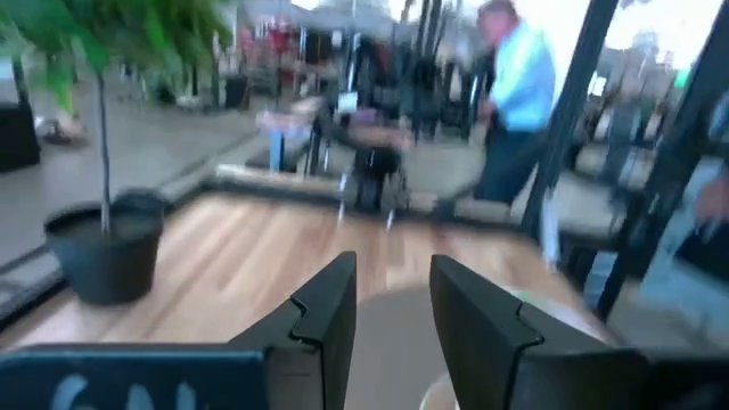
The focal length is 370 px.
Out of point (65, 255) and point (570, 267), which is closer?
point (65, 255)

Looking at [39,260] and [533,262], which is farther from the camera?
[39,260]

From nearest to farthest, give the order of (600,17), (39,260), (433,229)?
1. (600,17)
2. (433,229)
3. (39,260)

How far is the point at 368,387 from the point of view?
415mm

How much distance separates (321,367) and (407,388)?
41.1 centimetres

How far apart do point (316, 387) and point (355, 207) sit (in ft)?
2.758

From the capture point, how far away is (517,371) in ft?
0.197

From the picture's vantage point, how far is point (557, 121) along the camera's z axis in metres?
0.761

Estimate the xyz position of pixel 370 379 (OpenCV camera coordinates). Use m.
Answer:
(0.004, 0.197, 0.427)

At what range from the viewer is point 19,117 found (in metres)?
2.837

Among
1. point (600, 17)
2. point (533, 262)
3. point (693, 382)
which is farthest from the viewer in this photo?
point (533, 262)

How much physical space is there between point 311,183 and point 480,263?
461 mm

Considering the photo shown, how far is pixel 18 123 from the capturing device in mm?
2845

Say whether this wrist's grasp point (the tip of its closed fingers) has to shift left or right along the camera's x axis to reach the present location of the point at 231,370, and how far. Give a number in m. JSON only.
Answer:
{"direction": "left", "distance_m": 0.023}

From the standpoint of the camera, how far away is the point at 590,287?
824 mm

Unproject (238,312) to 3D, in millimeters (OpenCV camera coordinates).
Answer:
(-178, 142, 509)

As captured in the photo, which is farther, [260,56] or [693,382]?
[260,56]

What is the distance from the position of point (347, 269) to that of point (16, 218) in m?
3.085

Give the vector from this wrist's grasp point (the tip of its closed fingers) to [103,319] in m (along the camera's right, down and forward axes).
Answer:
(-0.343, 0.119, 0.350)

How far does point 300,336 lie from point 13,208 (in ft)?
10.688

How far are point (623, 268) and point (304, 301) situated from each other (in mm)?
957

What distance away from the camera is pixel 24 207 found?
2.414 metres

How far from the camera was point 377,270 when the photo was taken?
0.678m

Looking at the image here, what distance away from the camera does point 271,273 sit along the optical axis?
615mm

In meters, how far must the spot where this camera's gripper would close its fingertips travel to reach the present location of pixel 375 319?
0.451

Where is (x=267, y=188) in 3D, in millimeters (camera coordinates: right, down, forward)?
(-257, -55, 948)

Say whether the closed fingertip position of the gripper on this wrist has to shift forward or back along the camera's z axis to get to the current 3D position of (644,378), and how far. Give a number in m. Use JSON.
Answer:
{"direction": "back", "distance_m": 0.072}
